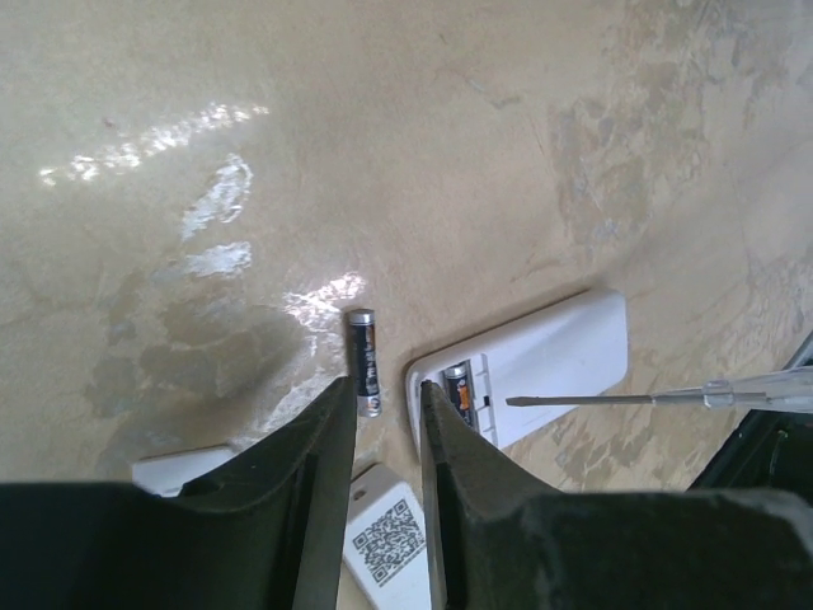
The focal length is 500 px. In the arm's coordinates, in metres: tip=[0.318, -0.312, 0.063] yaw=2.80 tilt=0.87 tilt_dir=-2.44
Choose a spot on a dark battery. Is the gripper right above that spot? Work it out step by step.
Dark battery: pixel (362, 318)
Where the gripper would land: (324, 358)
Gap right in the image ≈ 0.015 m
Gap up in the image ≈ 0.016 m
Image right, in the arm's axes = (cos(yaw), sin(yaw)) = (cos(2.80), sin(2.80)) = (-0.942, 0.335)
Image up, in the arm's axes = (-sin(yaw), cos(yaw)) = (-0.335, -0.942)
Move = gap right · image right + gap up · image up = 0.015 · (-0.942, 0.335) + 0.016 · (-0.335, -0.942) = (-0.019, -0.010) m
New position = tip + move = (0.318, -0.312) + (-0.019, -0.010) = (0.299, -0.322) m
Length of the move = √((-0.019)² + (-0.010)²) = 0.021 m
Lined up (within 0.02 m)? 0.021 ≥ 0.02, so no
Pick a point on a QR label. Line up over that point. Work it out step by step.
QR label: pixel (390, 543)
Where the gripper would land: (324, 358)
Gap right in the image ≈ 0.019 m
Gap up in the image ≈ -0.073 m
Image right, in the arm's axes = (cos(yaw), sin(yaw)) = (cos(2.80), sin(2.80)) = (-0.942, 0.335)
Image up, in the arm's axes = (-sin(yaw), cos(yaw)) = (-0.335, -0.942)
Move = gap right · image right + gap up · image up = 0.019 · (-0.942, 0.335) + (-0.073) · (-0.335, -0.942) = (0.007, 0.075) m
New position = tip + move = (0.318, -0.312) + (0.007, 0.075) = (0.325, -0.237) m
Length of the move = √(0.007² + 0.075²) = 0.075 m
Already lined up (within 0.02 m)? 0.075 ≥ 0.02, so no
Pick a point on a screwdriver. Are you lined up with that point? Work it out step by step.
Screwdriver: pixel (783, 390)
Where the gripper would land: (324, 358)
Gap right in the image ≈ 0.095 m
Gap up in the image ≈ 0.003 m
Image right, in the arm's axes = (cos(yaw), sin(yaw)) = (cos(2.80), sin(2.80)) = (-0.942, 0.335)
Image up, in the arm's axes = (-sin(yaw), cos(yaw)) = (-0.335, -0.942)
Move = gap right · image right + gap up · image up = 0.095 · (-0.942, 0.335) + 0.003 · (-0.335, -0.942) = (-0.090, 0.029) m
New position = tip + move = (0.318, -0.312) + (-0.090, 0.029) = (0.228, -0.283) m
Length of the move = √((-0.090)² + 0.029²) = 0.095 m
Lined up (within 0.02 m)? 0.095 ≥ 0.02, so no
